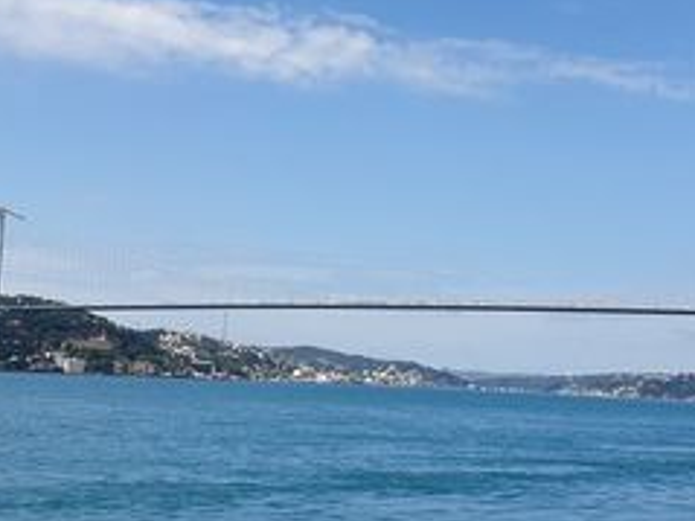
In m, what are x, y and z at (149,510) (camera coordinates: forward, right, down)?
(29.87, -4.19, 5.31)

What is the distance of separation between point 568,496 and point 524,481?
467 centimetres

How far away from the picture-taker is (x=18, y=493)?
3247 centimetres

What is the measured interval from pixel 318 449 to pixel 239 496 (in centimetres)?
2227

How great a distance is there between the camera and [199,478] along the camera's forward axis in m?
38.9

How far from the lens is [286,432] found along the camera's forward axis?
2797 inches

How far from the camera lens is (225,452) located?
51264 mm

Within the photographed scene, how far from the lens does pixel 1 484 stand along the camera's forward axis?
34491 millimetres

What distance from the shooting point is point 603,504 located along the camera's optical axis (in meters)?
35.8

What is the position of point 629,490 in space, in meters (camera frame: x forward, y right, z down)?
(41.22, 8.34, 6.79)

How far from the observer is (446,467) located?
159ft

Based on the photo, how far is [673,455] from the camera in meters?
64.3

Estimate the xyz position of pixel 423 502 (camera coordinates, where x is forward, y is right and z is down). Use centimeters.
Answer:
(3467, 188, 598)

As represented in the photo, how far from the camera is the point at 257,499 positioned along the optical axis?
3356 cm
